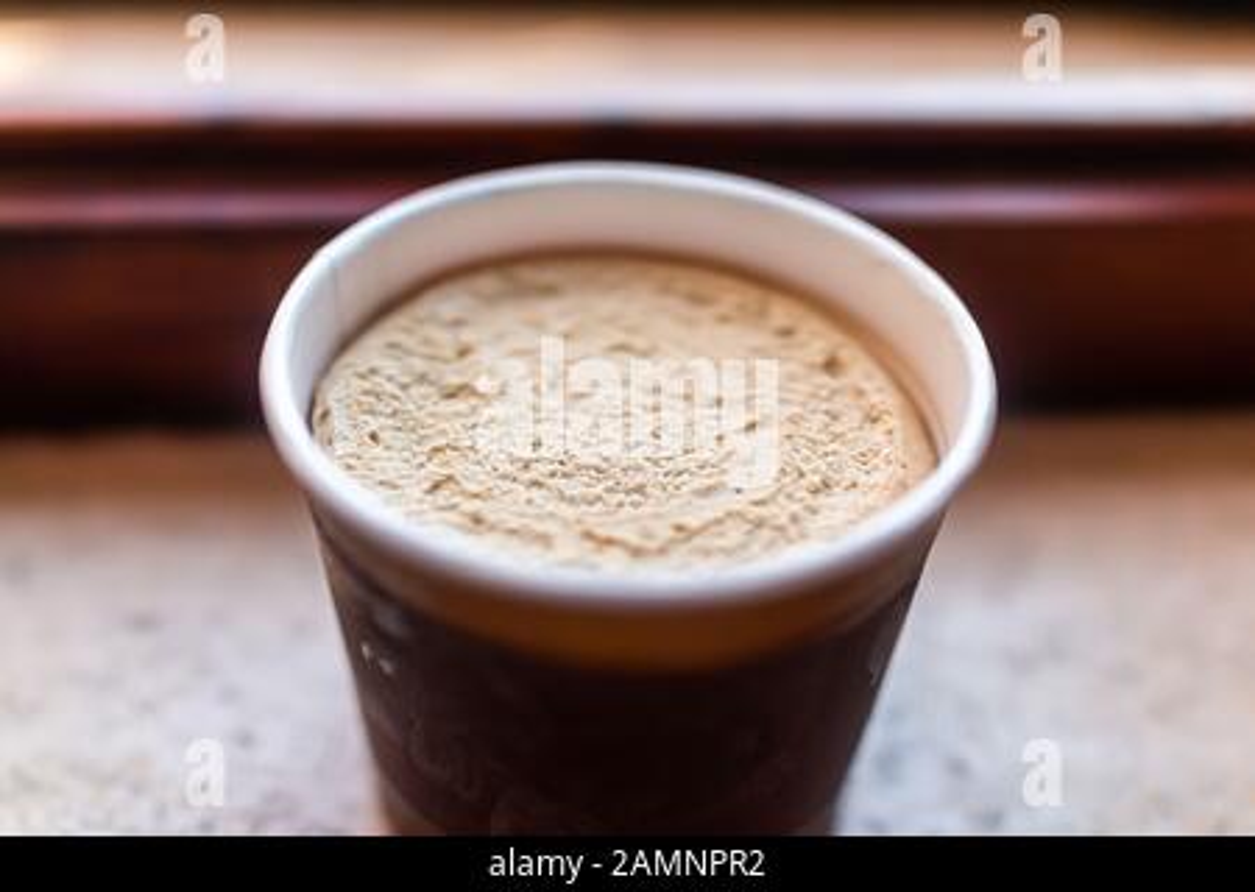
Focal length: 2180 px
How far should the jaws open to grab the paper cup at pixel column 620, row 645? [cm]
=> I'd say 7.4 cm.
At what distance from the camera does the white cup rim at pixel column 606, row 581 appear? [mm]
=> The camera is 224 mm from the white cup rim at pixel column 606, row 581.
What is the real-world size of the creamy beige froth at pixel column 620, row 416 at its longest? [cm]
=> Best guess, 7.3 cm.
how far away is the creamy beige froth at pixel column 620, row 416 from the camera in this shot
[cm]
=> The depth is 26.0 cm.
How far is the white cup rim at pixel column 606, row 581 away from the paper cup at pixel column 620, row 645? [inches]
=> Close to 0.3 in.
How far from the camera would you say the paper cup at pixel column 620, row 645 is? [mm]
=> Around 227 mm.
